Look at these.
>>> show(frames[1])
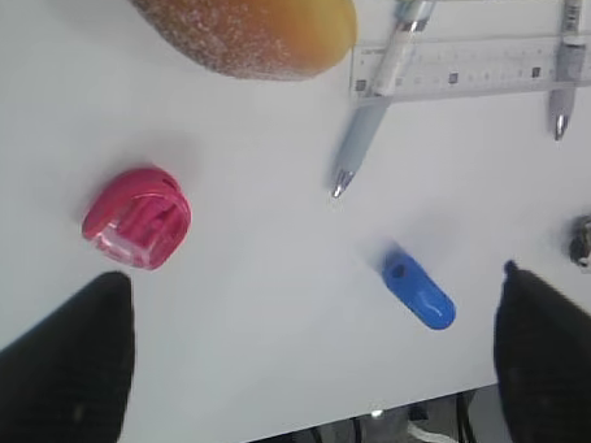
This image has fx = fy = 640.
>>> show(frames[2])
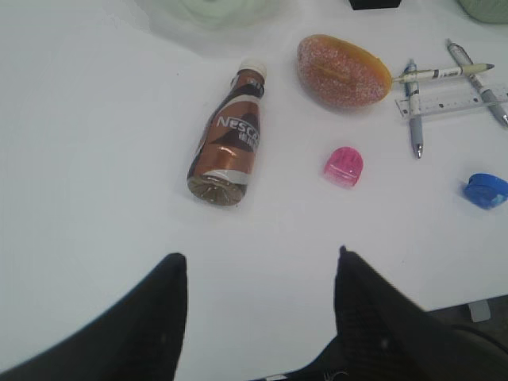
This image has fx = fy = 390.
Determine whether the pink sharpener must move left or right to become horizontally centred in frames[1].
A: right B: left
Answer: A
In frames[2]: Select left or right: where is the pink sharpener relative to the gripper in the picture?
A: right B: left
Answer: A
